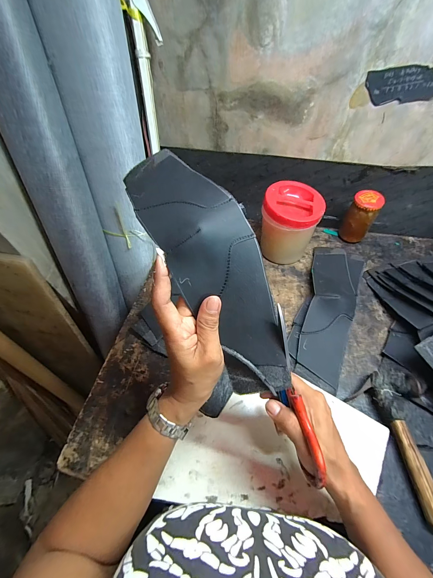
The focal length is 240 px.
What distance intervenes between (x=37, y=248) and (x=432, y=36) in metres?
0.784

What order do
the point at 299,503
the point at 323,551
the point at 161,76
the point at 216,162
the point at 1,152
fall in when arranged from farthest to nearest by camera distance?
the point at 216,162, the point at 161,76, the point at 1,152, the point at 299,503, the point at 323,551

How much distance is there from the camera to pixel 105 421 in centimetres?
39.5

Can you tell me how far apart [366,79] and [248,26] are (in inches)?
9.07

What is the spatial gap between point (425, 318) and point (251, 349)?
37.8cm

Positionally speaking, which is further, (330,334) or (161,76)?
(161,76)

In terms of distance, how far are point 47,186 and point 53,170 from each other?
3.0 cm

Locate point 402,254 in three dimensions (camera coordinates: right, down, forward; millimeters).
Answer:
(444, -83, 582)

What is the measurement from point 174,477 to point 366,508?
0.756 feet

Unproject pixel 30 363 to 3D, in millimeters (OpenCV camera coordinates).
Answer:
(-564, 227, 740)

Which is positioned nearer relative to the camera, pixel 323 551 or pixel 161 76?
pixel 323 551

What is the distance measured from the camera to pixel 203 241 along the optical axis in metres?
0.204

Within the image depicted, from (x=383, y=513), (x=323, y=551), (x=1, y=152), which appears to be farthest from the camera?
(x=1, y=152)

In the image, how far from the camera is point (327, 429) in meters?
0.250

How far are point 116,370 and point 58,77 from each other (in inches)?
18.95

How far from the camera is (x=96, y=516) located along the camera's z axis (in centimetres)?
23.5

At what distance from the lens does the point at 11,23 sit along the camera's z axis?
30.8 centimetres

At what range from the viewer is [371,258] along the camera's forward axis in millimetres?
579

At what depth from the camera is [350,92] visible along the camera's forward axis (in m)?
0.462

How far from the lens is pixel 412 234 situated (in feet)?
2.109

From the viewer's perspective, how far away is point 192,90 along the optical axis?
0.524m

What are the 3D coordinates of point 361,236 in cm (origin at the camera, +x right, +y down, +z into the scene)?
(35.3, -12.8, 59.5)
